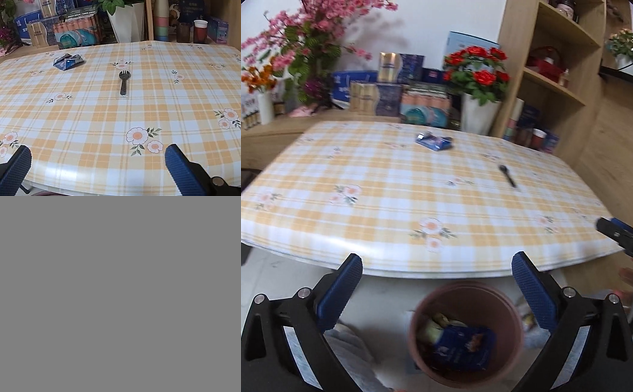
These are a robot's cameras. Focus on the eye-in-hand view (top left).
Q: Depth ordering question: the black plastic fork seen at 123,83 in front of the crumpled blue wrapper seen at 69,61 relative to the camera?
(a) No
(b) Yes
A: (b)
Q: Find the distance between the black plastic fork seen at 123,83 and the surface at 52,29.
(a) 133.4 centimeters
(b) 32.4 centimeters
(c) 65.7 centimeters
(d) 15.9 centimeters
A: (c)
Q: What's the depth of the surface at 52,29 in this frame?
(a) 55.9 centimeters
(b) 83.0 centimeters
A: (b)
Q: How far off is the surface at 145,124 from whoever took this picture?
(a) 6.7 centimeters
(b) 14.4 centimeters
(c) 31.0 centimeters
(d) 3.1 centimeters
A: (c)
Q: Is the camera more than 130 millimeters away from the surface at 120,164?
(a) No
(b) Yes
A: (b)
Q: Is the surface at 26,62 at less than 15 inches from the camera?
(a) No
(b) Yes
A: (a)
